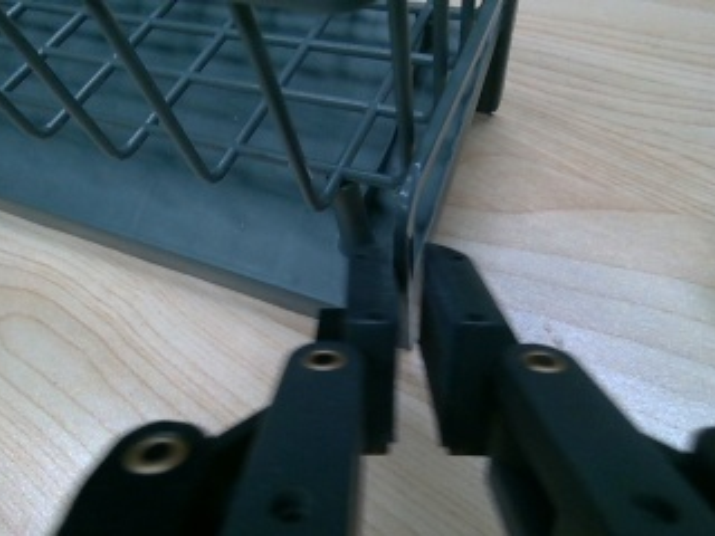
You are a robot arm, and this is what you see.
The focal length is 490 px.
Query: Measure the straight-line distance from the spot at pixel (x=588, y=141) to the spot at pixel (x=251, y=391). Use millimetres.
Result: 132 millimetres.
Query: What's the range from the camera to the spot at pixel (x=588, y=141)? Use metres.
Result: 0.158 metres.
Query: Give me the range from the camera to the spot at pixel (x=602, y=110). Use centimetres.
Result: 16.4 centimetres.
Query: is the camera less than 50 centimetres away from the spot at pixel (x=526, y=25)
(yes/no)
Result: Yes.
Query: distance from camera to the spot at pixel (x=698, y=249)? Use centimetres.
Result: 13.4 centimetres.
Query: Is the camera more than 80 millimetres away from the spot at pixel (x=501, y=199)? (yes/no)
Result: Yes.
